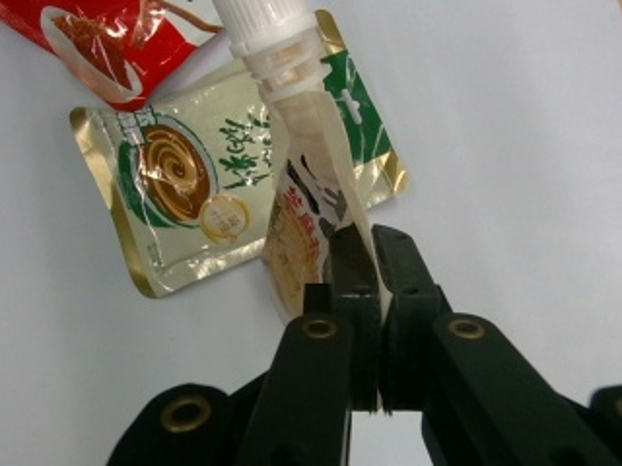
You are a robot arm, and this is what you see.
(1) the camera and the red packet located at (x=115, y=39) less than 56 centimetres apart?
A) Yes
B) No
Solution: A
